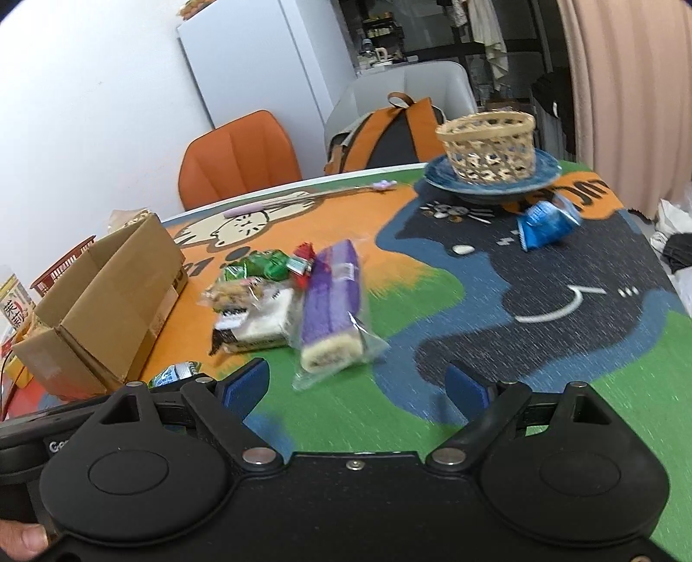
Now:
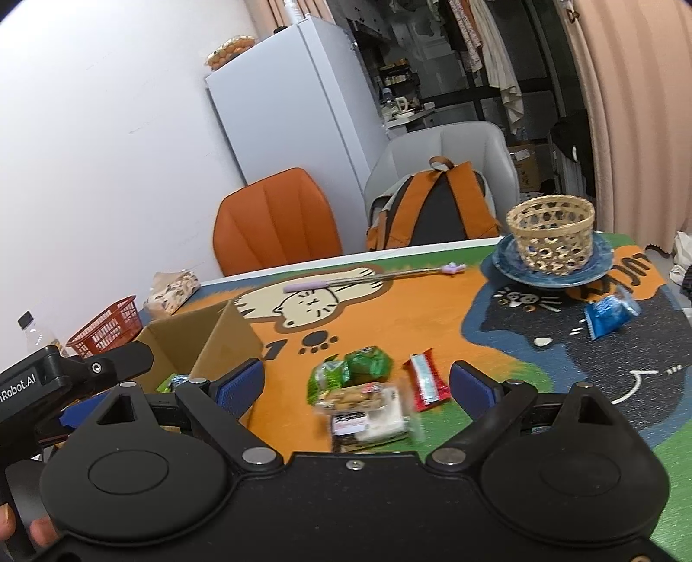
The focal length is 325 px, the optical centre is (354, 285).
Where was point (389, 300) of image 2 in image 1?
[315, 216]
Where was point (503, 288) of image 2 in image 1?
[432, 202]
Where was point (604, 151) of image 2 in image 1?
[586, 108]
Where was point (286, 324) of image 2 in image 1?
[217, 245]
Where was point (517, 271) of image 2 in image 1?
[443, 180]
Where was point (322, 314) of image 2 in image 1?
[251, 232]
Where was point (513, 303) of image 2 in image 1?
[438, 214]
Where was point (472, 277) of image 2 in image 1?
[402, 193]
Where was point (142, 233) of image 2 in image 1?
[107, 178]
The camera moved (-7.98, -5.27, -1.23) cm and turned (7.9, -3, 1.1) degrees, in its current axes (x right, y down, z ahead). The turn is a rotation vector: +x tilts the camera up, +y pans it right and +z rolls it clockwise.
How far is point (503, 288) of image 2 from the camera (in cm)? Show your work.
Same point in image 1: (432, 202)
Lens distortion: too large to triangulate
Depth ≈ 37.8 cm
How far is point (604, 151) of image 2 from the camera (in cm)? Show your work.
Same point in image 1: (586, 108)
Lens distortion: too large to triangulate
Depth ≈ 105.5 cm
